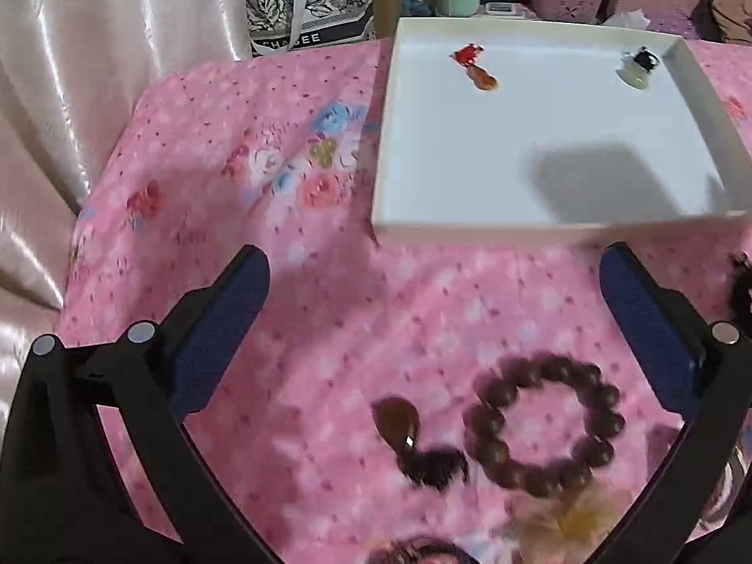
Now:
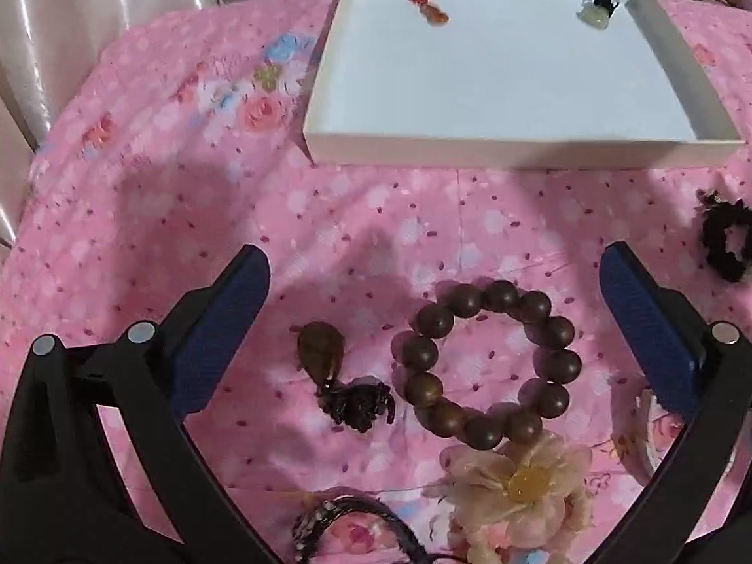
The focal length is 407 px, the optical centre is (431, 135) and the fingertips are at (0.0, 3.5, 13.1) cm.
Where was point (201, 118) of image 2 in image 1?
[257, 193]
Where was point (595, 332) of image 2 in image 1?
[637, 395]
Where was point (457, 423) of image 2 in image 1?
[520, 477]
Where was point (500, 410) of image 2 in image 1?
[555, 464]
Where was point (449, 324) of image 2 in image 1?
[513, 395]
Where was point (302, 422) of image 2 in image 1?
[383, 483]
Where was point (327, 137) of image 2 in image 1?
[396, 227]
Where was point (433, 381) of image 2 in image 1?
[501, 445]
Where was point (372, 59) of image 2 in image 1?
[425, 130]
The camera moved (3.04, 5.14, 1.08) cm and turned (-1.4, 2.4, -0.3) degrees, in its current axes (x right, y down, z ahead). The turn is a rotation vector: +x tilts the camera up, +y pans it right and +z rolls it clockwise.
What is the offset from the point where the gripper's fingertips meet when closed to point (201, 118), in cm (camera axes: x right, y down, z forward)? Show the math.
In image 1: (257, 193)
Lens distortion: too large to triangulate
Estimated depth ≈ 27.8 cm
Right of the camera ≈ -17.8 cm
Down from the camera ≈ -1.4 cm
Offset = (right, down, depth) − fingertips = (-17.8, -1.4, 27.8) − (0.0, 3.5, 13.1) = (-17.8, -4.9, 14.7) cm
Between the fingers? no
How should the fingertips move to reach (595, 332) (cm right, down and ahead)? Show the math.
In image 1: (637, 395)
Lens distortion: too large to triangulate
Estimated depth ≈ 19.9 cm
Right of the camera ≈ 9.4 cm
Down from the camera ≈ 11.2 cm
Offset = (right, down, depth) − fingertips = (9.4, 11.2, 19.9) − (0.0, 3.5, 13.1) = (9.4, 7.7, 6.8) cm
Between the fingers? no
